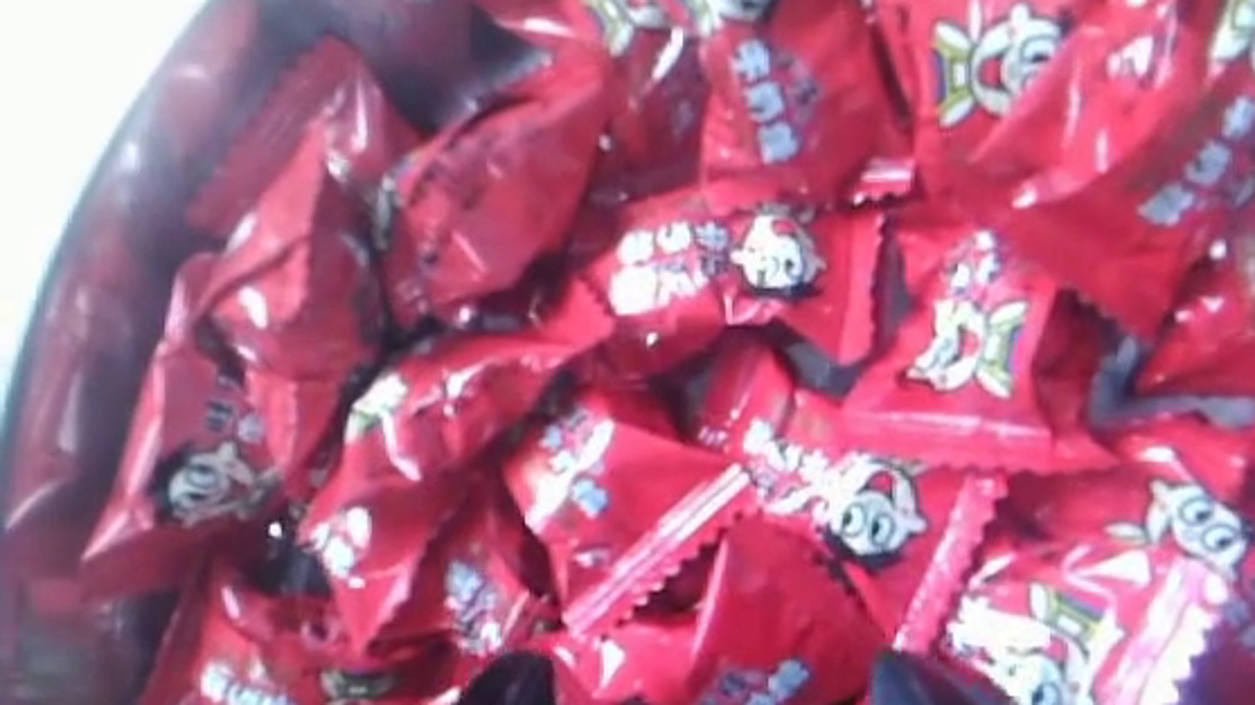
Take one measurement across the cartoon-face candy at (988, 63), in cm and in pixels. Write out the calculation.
Real size ≈ 1.2 cm
Opposite edges: (939, 73), (1054, 50)
Size in the image = sqrt((1054 - 939)^2 + (73 - 50)^2) = 117 px
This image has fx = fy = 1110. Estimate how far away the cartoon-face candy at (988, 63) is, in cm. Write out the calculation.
Distance = focal length * real size / size in the image = 1110 * 1.2 / 117 = 11.4 cm
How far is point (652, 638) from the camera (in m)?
0.136
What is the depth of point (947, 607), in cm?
12.9
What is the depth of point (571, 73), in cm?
13.8
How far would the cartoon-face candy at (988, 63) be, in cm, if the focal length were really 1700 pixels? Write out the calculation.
Distance = focal length * real size / size in the image = 1700 * 1.2 / 117 = 17.4 cm
